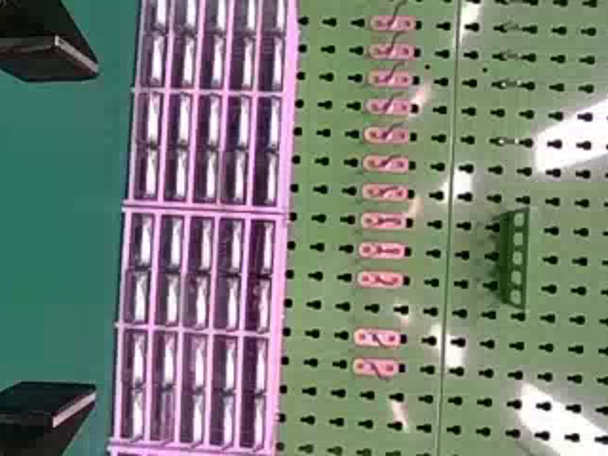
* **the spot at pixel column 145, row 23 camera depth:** 0.57 meters
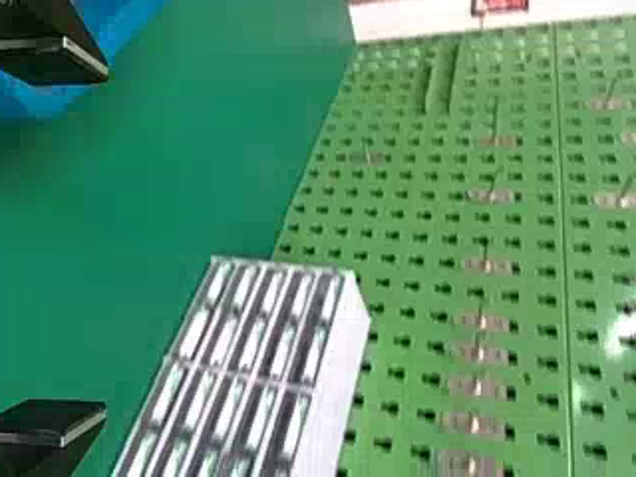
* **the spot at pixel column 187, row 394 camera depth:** 0.52 meters
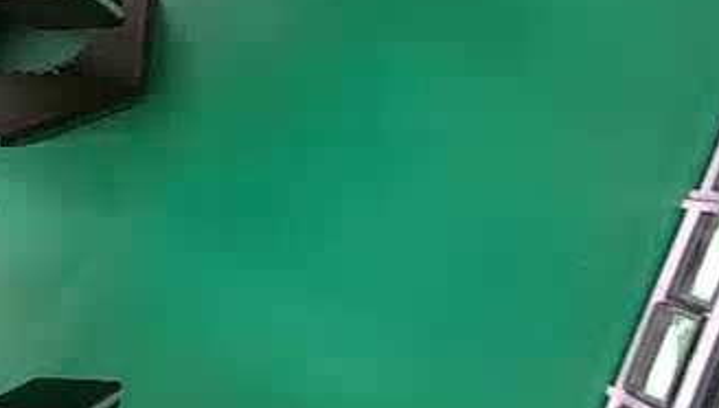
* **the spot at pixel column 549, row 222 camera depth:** 0.34 meters
